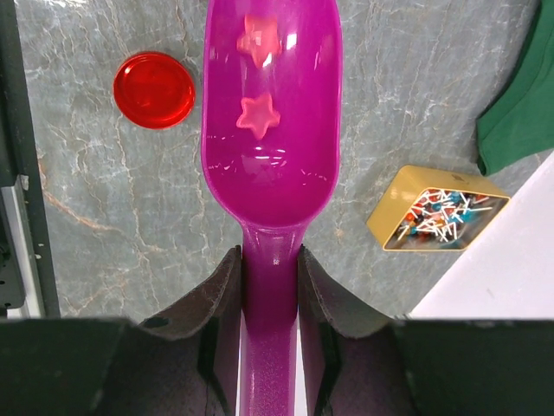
deeper of the point at [176, 163] and the magenta scoop at pixel [270, 147]	the point at [176, 163]
farther from camera (the point at [125, 156] vs the point at [534, 281])	the point at [534, 281]
the point at [31, 215] camera range	33.9 cm
